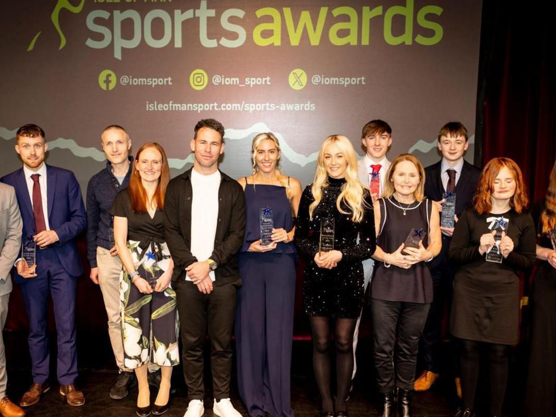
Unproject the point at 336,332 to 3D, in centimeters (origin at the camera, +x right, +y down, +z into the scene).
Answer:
(36, 78, 285)

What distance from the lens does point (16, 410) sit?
9.92 ft

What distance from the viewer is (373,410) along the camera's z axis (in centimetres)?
325

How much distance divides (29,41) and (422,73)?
4.01m

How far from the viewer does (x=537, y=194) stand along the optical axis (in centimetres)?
458

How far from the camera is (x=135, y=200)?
292 cm

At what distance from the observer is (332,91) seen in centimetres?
452

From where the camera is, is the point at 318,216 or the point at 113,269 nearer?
the point at 318,216

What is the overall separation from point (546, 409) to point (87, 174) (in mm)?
4369

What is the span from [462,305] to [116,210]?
230cm

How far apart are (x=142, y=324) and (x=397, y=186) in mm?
1878

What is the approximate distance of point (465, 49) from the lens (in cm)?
446

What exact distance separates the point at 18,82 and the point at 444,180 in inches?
169

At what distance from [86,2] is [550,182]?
4.47 metres

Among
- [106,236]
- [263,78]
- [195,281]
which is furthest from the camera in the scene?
[263,78]

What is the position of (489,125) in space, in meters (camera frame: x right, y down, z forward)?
(2.12, -0.84, 4.58)

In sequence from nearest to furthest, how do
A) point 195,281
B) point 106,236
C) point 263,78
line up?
1. point 195,281
2. point 106,236
3. point 263,78

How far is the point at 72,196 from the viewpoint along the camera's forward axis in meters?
3.34

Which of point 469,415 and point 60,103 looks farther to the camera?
point 60,103

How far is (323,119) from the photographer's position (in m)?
4.56

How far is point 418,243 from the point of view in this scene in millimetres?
2767

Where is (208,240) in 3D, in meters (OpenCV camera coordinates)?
(-0.45, 0.21, 2.89)
